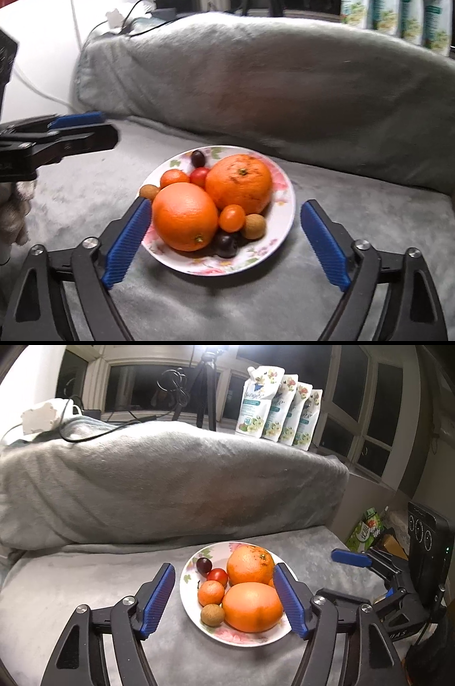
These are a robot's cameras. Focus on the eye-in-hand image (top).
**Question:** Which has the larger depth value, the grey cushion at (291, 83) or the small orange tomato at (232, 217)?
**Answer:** The grey cushion.

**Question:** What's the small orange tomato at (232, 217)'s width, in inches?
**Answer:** Approx. 0.9 inches.

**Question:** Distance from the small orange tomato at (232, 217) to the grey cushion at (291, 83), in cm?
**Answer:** Approx. 16.5 centimetres.

